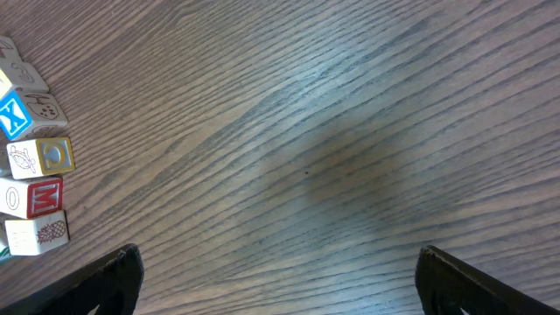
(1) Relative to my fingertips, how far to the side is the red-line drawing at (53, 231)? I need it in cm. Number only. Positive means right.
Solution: -19.7
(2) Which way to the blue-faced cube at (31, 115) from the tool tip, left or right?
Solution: left
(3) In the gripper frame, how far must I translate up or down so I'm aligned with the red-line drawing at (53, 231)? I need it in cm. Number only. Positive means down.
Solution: 9.1
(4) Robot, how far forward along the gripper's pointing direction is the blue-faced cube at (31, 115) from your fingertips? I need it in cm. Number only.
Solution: 14.0
